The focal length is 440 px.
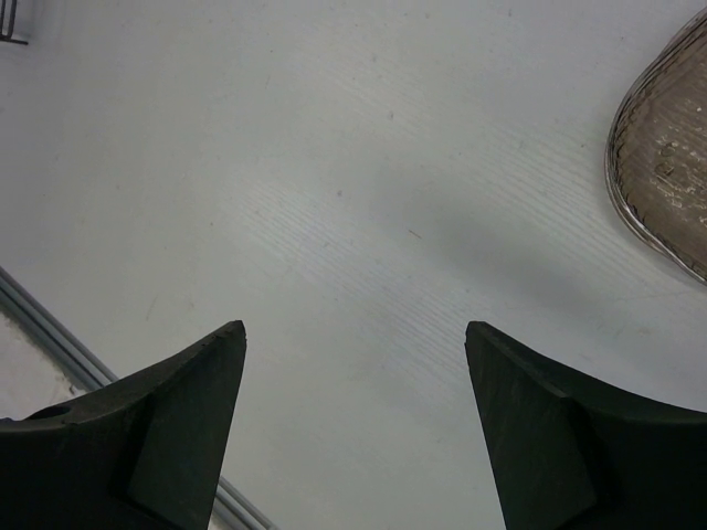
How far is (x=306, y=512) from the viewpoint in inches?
13.58

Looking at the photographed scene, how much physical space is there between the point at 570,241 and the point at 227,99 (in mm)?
270

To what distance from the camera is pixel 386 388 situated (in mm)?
311

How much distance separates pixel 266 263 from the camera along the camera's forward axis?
0.338 m

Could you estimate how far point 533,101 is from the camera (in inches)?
10.24

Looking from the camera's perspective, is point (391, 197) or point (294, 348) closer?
point (391, 197)

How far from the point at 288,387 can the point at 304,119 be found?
20.4cm

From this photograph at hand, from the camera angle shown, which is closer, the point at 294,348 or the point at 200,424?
the point at 200,424

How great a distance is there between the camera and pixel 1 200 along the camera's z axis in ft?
1.482

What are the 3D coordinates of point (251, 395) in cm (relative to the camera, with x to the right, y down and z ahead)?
(-8.8, 10.5, 35.5)

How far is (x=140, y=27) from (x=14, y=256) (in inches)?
10.84

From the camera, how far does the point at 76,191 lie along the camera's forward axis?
410 mm

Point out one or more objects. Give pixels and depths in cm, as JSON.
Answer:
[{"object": "unloaded plate", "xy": [668, 177], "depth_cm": 23.1}, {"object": "worktop", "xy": [331, 166], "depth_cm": 31.1}]

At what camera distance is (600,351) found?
25.9 centimetres

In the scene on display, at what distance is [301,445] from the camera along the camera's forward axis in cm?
34.1

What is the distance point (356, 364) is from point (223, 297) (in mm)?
125

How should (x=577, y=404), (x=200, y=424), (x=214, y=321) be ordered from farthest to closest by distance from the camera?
(x=214, y=321) → (x=200, y=424) → (x=577, y=404)

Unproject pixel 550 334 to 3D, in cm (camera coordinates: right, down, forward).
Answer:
(11.9, 4.1, 26.8)
